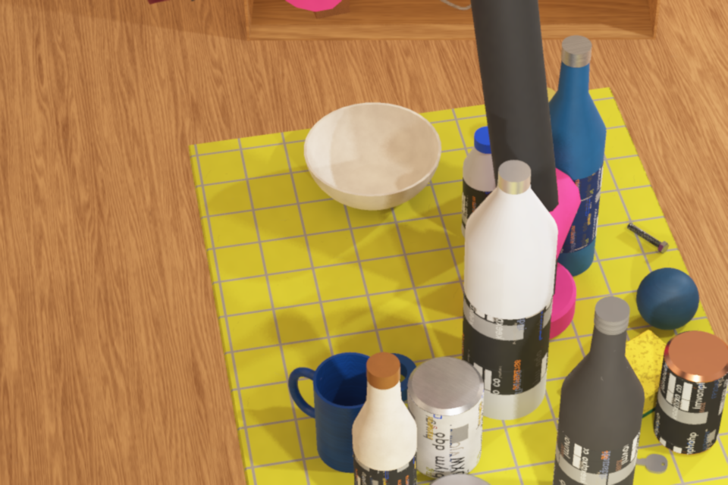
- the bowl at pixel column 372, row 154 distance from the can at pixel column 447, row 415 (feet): 1.6
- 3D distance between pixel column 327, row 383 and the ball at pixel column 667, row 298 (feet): 1.2
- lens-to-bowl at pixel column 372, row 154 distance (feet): 7.1
